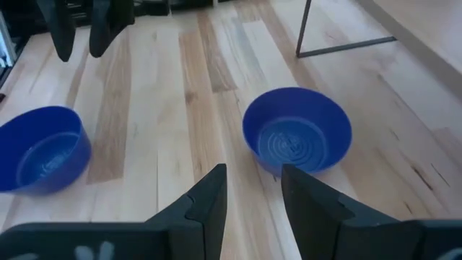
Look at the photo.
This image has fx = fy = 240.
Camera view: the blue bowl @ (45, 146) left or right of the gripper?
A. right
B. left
B

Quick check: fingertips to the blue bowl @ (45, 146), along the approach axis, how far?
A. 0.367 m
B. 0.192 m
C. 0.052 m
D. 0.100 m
B

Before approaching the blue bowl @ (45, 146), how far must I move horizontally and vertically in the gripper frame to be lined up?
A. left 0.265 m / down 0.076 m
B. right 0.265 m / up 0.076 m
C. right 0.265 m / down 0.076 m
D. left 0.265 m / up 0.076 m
A

